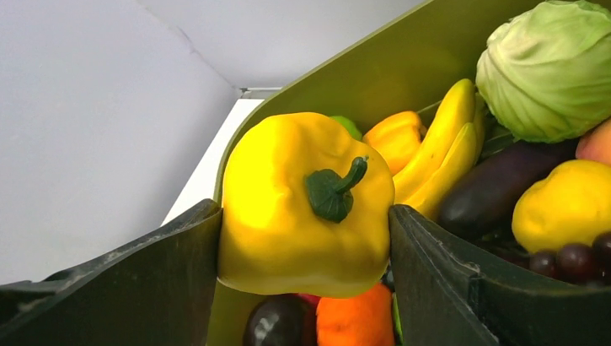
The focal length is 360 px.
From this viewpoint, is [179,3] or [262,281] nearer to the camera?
[262,281]

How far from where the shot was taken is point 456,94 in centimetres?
33.2

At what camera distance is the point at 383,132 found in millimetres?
371

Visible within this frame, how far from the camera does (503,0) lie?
0.296 m

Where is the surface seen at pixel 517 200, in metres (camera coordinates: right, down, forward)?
(0.162, 0.021, 0.274)

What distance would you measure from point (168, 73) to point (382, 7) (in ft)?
1.571

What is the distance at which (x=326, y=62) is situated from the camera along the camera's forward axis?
353mm

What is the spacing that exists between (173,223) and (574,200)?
0.232 metres

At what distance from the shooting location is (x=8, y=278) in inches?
24.24

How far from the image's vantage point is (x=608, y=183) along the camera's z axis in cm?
21.5

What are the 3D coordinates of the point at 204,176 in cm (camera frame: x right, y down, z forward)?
(-20.1, 0.7, 72.8)

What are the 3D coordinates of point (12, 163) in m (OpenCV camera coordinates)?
(-0.477, -0.016, 0.595)

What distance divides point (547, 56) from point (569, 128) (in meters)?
0.055

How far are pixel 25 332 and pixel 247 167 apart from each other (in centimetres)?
7.9

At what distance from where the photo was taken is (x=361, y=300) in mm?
251

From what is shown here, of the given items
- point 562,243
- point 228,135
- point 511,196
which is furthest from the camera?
point 228,135

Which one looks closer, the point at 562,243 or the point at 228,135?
the point at 562,243

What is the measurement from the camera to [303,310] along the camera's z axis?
26.7 centimetres

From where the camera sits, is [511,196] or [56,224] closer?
[511,196]

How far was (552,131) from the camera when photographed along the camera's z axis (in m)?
0.253

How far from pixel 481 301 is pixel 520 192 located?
0.241m

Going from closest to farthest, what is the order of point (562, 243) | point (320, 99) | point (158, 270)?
point (158, 270) → point (562, 243) → point (320, 99)

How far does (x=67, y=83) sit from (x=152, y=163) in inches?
8.09
